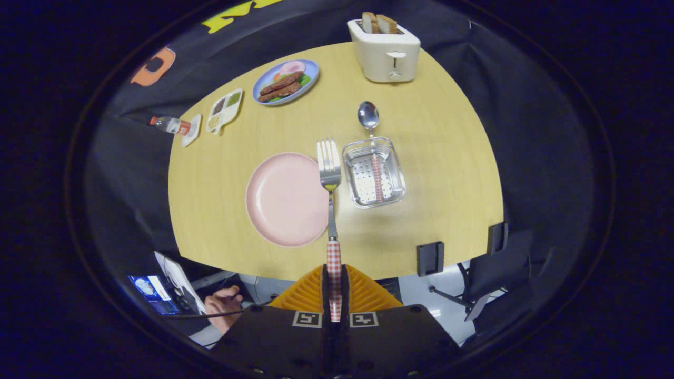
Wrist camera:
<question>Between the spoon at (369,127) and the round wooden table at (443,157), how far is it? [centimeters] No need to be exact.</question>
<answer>16 cm</answer>
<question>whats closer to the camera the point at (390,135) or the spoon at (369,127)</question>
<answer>The spoon at (369,127)</answer>
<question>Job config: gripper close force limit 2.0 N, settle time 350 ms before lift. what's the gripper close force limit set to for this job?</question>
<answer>The gripper close force limit is 2.0 N.</answer>
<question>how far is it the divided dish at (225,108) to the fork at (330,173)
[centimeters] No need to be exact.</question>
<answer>52 cm</answer>
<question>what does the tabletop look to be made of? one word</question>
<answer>Wood</answer>
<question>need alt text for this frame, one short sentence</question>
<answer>A gripper holds a fork with a checkered handle over a table set with plates and a toaster.</answer>
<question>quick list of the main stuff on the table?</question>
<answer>toaster with bread, plates, fork, spoon, metal basket, sectioned dish, bottle</answer>
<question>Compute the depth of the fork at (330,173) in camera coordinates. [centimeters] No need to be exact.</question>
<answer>17 cm</answer>
